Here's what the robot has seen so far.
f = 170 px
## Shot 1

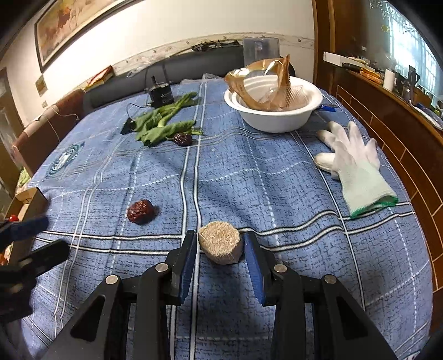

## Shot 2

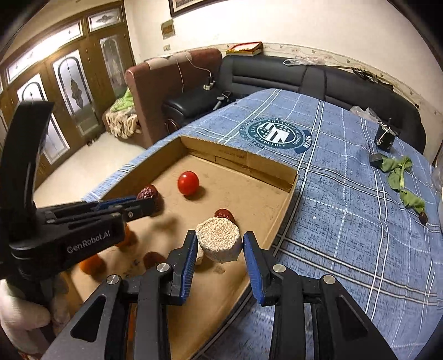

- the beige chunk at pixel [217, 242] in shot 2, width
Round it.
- 1 in
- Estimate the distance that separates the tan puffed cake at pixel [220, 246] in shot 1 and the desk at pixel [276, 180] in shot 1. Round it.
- 4 in
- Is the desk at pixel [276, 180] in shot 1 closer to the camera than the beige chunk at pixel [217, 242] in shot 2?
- No
